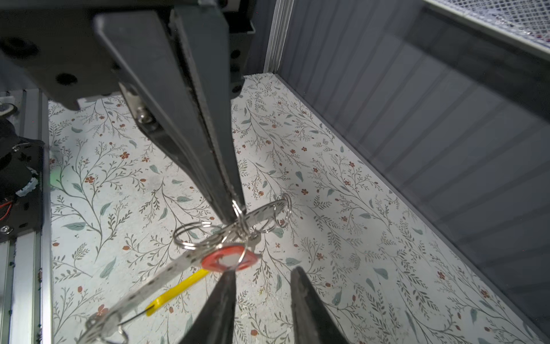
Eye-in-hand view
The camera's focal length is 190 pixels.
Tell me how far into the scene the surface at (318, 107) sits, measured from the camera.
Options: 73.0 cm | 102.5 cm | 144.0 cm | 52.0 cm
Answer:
73.0 cm
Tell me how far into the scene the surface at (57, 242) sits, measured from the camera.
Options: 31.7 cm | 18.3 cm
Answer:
31.7 cm
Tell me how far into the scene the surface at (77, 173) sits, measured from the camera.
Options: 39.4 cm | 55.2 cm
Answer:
39.4 cm
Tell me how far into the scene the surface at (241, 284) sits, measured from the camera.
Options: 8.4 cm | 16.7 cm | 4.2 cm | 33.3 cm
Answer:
33.3 cm
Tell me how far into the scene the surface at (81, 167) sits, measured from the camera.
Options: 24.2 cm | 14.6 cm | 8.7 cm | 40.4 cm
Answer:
40.4 cm
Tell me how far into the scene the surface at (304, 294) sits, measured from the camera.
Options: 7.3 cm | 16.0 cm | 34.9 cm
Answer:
7.3 cm
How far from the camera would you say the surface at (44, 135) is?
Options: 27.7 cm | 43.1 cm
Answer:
43.1 cm
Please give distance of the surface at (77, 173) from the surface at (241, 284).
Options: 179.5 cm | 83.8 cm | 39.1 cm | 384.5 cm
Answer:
39.1 cm
